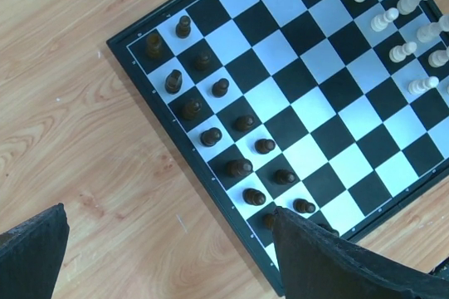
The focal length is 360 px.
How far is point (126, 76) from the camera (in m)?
0.383
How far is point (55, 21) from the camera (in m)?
0.379
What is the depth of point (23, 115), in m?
0.376
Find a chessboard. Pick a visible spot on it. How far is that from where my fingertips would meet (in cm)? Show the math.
Where the fingertips would meet: at (169, 214), depth ≈ 14.9 cm
Chessboard: at (268, 69), depth ≈ 37.0 cm
Forward = object depth - fingertip depth = 37.0 - 14.9 = 22.1 cm
Right of the fingertips ≈ 10.0 cm
Down from the fingertips ≈ -12.3 cm
Total distance = √(forward² + right² + down²) = √(22.1² + 10.0² + (-12.3)²) = 27.2 cm
